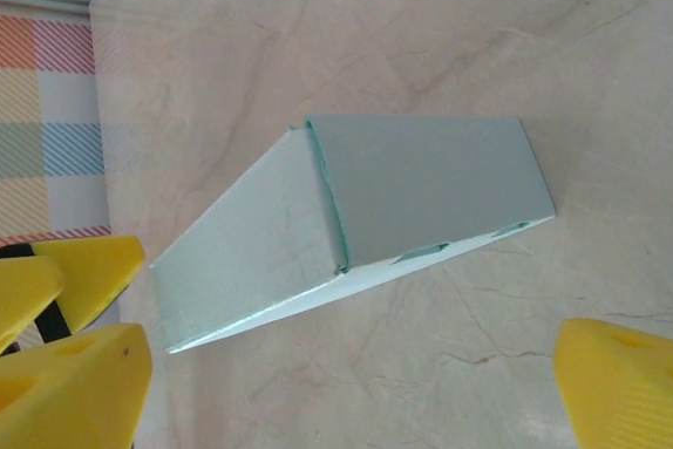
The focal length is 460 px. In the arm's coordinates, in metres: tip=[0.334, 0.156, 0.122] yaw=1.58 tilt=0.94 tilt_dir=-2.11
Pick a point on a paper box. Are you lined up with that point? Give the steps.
Paper box: pixel (357, 202)
Going straight down, the gripper lands at: (584, 262)
Error right in the picture ≈ -0.016 m
Error up in the picture ≈ 0.026 m
Picture right, in the arm's axes = (cos(yaw), sin(yaw)) = (cos(1.58), sin(1.58)) = (-0.009, 1.000)
Picture up, in the arm's axes = (-sin(yaw), cos(yaw)) = (-1.000, -0.009)
Move = error right × picture right + error up × picture up = -0.016 × (-0.009, 1.000) + 0.026 × (-1.000, -0.009) = (-0.026, -0.016) m
New position = tip + move = (0.334, 0.156) + (-0.026, -0.016) = (0.308, 0.140) m
Distance to move = √((-0.026)² + (-0.016)²) = 0.031 m
Lined up (within 0.02 m)? 0.031 ≥ 0.02, so no
